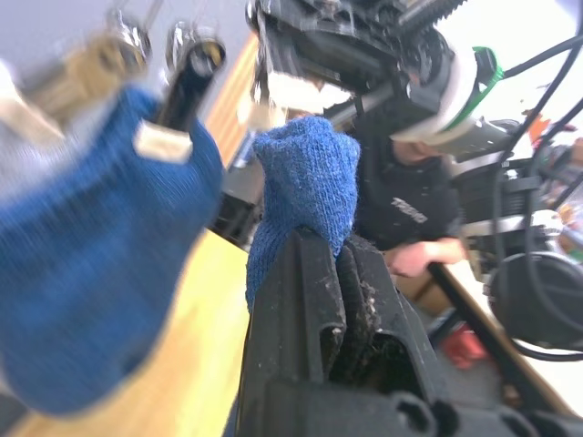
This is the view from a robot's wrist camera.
Of the spot at pixel (271,165) and the spot at pixel (400,126), which has the smaller depth?
A. the spot at pixel (271,165)
B. the spot at pixel (400,126)
A
what depth is the spot at pixel (563,272) at
A. 1130mm
B. 519mm
C. 2464mm
D. 238mm
D
Given the spot at pixel (283,213) and the spot at pixel (144,399), return the one farther from the camera.
A. the spot at pixel (144,399)
B. the spot at pixel (283,213)
A
